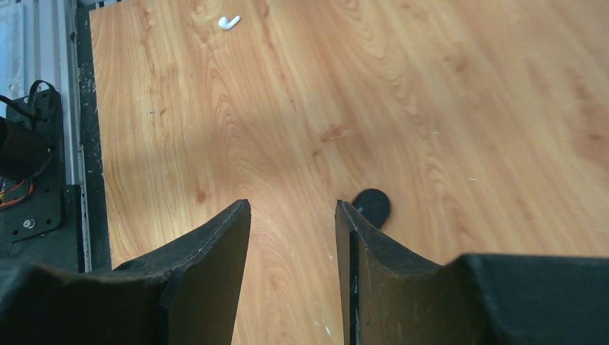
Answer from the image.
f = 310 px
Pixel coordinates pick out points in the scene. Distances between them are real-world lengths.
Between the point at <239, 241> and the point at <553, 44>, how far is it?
453 mm
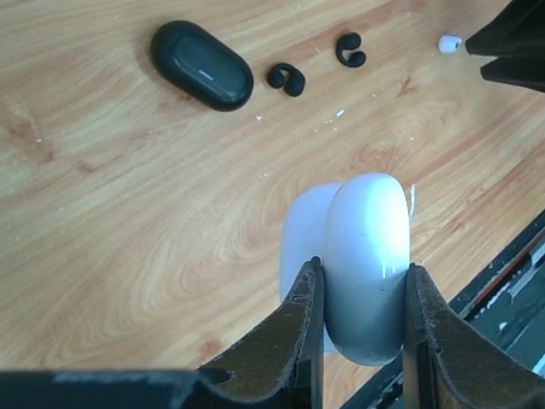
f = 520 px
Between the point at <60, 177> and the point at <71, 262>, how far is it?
49 mm
